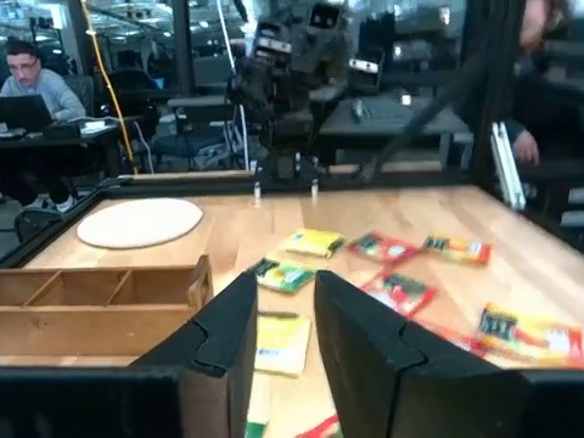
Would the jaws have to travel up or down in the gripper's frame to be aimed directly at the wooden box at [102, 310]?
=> down
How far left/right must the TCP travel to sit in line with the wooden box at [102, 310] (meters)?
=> left 0.138 meters
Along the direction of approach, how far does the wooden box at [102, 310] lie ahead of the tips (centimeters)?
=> about 19.6 centimeters
